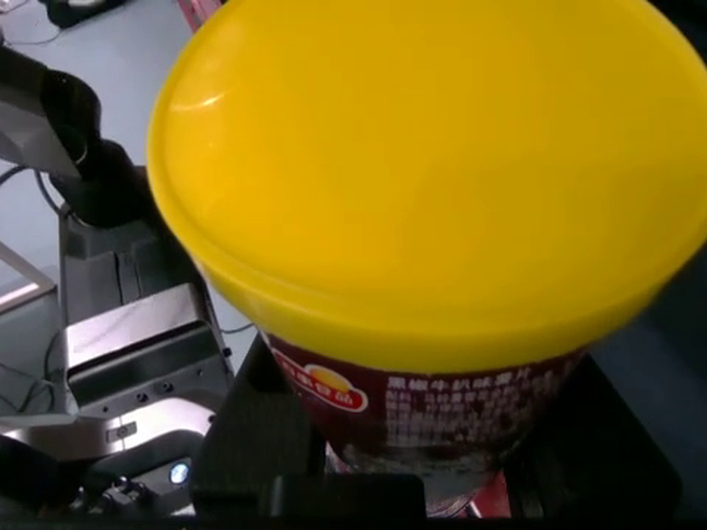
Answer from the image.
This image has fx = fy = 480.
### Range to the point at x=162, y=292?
Around 20.2 in

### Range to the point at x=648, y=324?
Around 12.4 in

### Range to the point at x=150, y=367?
Around 19.0 in

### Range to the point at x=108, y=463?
Around 16.5 in

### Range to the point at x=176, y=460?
Around 17.2 in

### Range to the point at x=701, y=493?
Around 10.4 in

